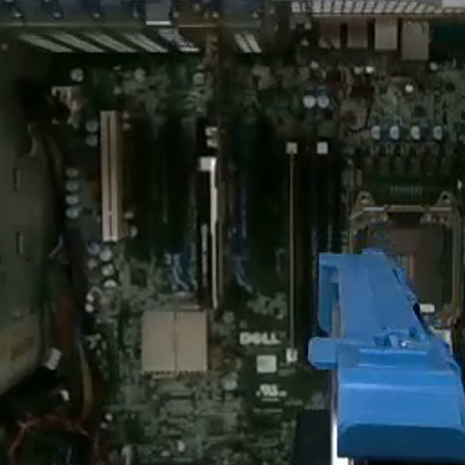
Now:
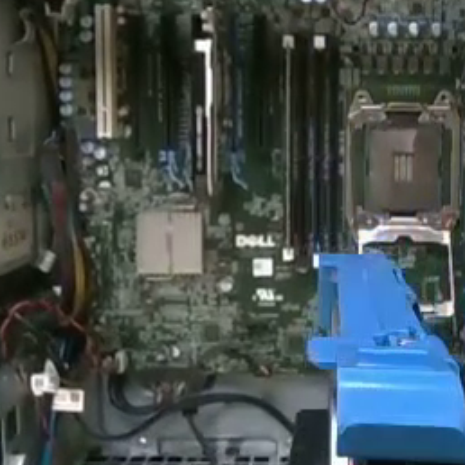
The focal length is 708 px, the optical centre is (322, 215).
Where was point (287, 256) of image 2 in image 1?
[291, 357]
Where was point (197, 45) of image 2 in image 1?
[202, 162]
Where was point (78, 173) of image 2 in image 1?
[84, 274]
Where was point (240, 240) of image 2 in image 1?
[244, 337]
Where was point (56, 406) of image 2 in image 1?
out of view
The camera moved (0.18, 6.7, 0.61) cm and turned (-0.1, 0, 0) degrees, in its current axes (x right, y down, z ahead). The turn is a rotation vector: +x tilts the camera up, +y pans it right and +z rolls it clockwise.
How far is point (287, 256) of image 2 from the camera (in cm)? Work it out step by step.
Same point in image 1: (291, 357)
Lens distortion: small
Corrected for the turn = (291, 357) rotated by (0.1, 0, 0) degrees = (291, 356)
Disparity in y = 356 - 256 = 100 px
Pixels from centre = 356 - 215 = 141 px
Depth = (focal length * move down - pixels from centre * move ahead) / disparity = (708 * 6.7 - 141 * 0.61) / 100 = (4743.6 - 86.01) / 100 = 4657.59 / 100 = 46.6 cm
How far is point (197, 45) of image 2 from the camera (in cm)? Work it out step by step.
Same point in image 1: (202, 162)
Lens distortion: small
Corrected for the turn = (202, 162) rotated by (0.1, 0, 0) degrees = (202, 161)
Disparity in y = 161 - 45 = 116 px
Pixels from centre = 161 - 215 = -54 px
Depth = (focal length * move down - pixels from centre * move ahead) / disparity = (708 * 6.7 - (-54) * 0.61) / 116 = (4743.6 - (-32.94)) / 116 = 4776.54 / 116 = 41.2 cm
